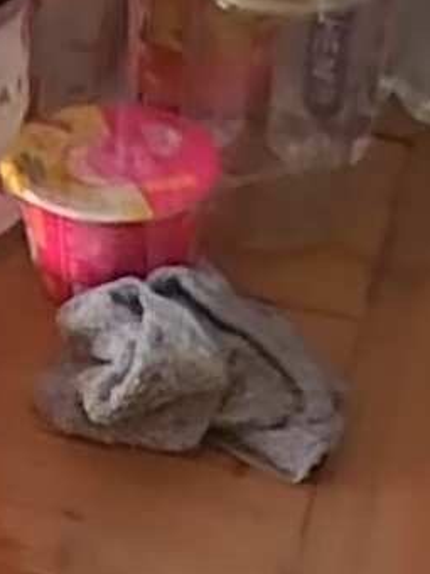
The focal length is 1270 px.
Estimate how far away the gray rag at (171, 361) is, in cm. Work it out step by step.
Endpoints: (45, 370), (341, 431)
Real span ~ 13.2 cm
Span in pixels = sqrt((341 - 45)**2 + (431 - 370)**2) = 302 px
Depth = focal length * real span / span in pixels = 1270 * 13.2 / 302 = 55.5 cm
